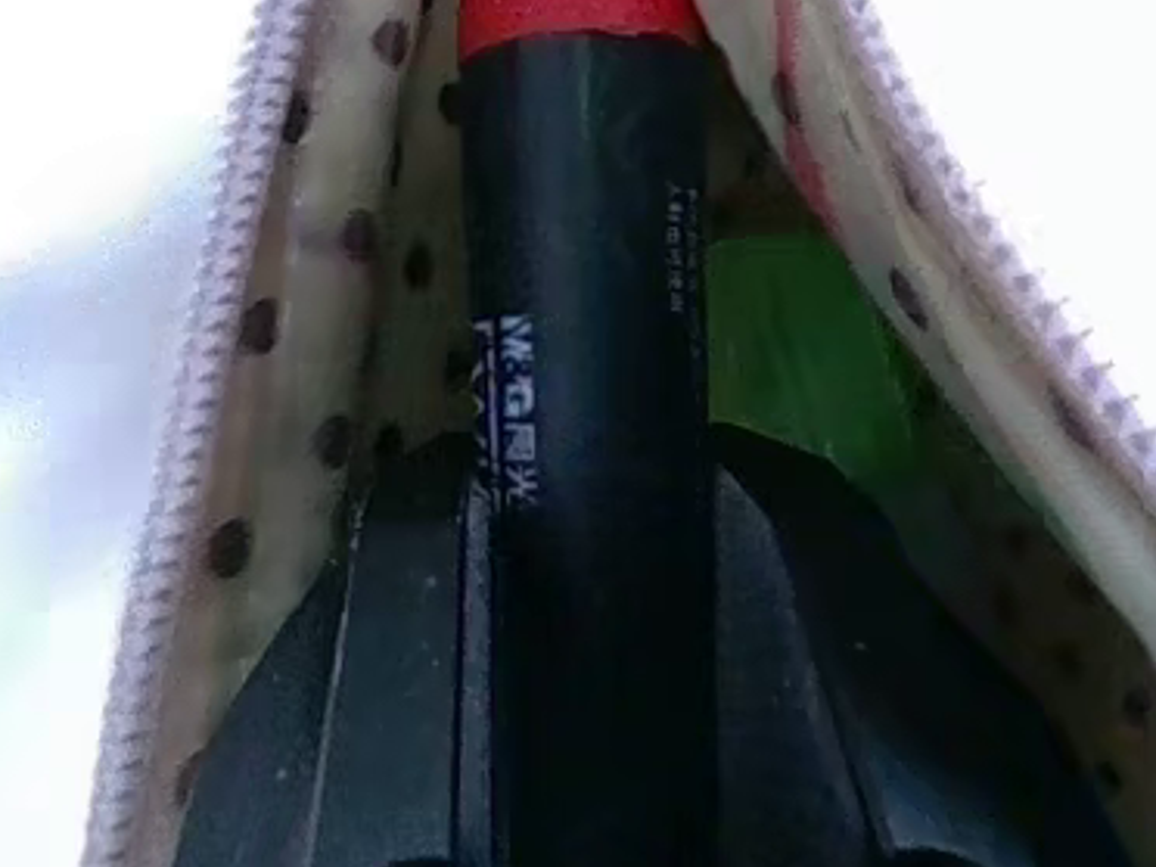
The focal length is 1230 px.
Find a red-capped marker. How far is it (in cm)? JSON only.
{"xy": [573, 240], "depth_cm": 8.3}
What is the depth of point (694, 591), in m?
0.08
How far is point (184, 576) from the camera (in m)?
0.08
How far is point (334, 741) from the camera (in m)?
0.06
